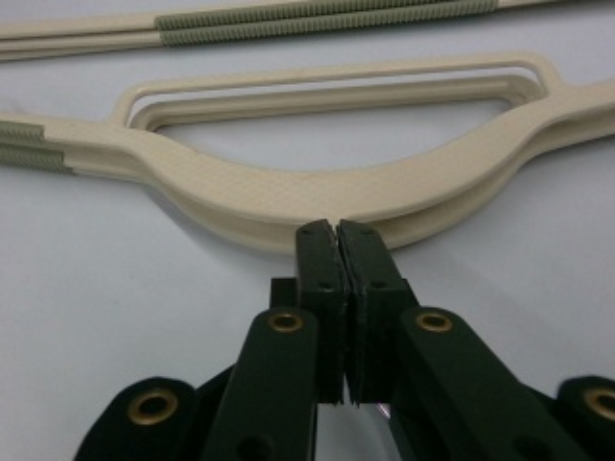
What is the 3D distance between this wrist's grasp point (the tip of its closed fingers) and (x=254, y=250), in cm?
3.2

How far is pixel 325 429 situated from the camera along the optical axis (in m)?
0.110

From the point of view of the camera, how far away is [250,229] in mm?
121

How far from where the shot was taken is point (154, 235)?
145 mm

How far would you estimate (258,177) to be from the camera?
114 millimetres

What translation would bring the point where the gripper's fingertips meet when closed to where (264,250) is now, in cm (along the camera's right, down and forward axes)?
(-2.0, 0.0, 2.0)

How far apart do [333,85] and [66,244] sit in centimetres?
12.0

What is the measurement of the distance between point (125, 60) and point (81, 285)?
11.5cm

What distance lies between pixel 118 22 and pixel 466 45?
0.524 ft

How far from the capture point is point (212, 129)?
0.552 ft

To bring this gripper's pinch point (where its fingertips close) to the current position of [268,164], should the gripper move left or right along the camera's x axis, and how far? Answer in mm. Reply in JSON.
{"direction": "left", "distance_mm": 21}

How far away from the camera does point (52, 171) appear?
16.4cm

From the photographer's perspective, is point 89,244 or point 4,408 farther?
point 89,244

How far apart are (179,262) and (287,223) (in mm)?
50

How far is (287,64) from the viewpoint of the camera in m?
0.184

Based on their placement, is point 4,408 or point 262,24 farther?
point 262,24

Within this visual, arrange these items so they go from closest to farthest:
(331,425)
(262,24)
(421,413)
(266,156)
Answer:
1. (421,413)
2. (331,425)
3. (266,156)
4. (262,24)

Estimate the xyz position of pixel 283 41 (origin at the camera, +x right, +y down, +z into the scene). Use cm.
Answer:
(-1.1, -8.8, 19.3)

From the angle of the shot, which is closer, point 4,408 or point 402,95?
point 4,408

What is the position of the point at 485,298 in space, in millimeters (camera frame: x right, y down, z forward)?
(52, 20, 124)

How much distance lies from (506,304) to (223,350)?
3.30 inches

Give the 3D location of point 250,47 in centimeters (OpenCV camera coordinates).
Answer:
(-2.6, -8.5, 19.2)

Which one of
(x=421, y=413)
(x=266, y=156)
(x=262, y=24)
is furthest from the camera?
(x=262, y=24)

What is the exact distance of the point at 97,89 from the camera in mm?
187

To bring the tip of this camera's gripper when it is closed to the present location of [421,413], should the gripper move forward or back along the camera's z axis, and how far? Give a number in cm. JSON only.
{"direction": "back", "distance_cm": 4.7}

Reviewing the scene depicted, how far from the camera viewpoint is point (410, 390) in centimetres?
6.9

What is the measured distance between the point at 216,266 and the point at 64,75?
13.3cm
